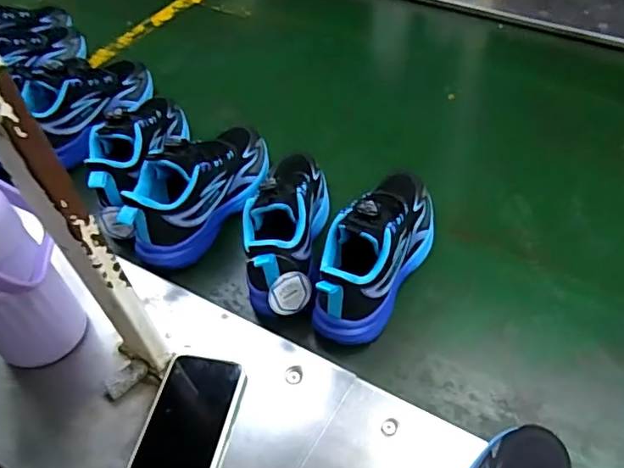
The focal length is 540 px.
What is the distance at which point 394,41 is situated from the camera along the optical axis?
48.10 inches

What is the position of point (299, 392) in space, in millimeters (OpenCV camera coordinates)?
(-12, 158, 528)

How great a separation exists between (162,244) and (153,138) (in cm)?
16.7

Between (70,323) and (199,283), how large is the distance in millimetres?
142

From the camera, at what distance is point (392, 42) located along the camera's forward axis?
122.4 cm

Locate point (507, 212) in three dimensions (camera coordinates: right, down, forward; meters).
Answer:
(0.244, -0.027, 0.654)

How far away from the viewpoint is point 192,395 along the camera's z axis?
2.076 ft

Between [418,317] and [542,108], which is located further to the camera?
[542,108]

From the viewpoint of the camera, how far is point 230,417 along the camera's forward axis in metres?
0.514

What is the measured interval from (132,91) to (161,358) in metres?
0.488

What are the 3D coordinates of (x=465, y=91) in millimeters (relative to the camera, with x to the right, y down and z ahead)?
(337, -310, 1167)

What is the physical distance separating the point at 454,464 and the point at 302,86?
661 mm

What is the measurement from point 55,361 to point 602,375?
1.900 feet

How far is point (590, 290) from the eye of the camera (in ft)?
1.969

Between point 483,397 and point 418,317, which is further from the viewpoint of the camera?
point 418,317

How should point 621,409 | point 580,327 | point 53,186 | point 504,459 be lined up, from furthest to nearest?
point 580,327, point 621,409, point 504,459, point 53,186

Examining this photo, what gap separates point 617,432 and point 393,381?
22.5 cm

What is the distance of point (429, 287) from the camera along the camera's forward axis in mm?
605

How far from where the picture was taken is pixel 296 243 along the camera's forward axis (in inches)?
22.20

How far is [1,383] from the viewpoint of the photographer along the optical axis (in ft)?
1.866

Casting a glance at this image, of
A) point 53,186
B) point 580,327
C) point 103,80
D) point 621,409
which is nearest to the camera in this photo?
point 53,186

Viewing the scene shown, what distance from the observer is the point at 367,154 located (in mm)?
795

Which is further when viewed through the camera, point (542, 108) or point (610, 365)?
point (542, 108)
